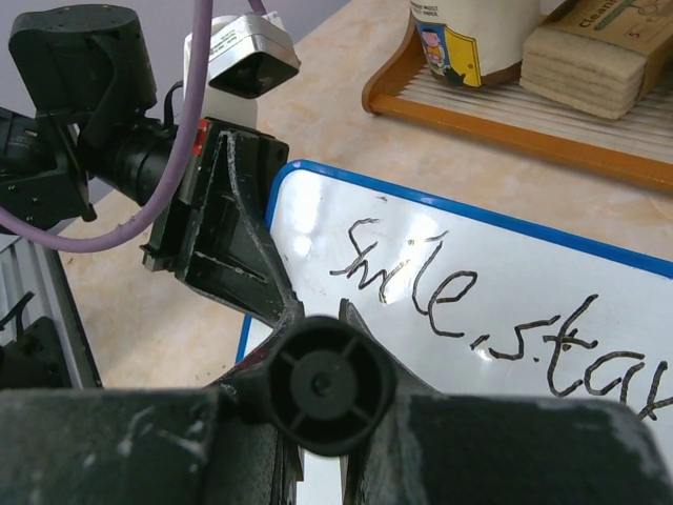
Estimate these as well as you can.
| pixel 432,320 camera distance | 0.203 m. |
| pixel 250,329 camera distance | 0.267 m. |
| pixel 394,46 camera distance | 0.553 m. |
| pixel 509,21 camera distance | 0.364 m. |
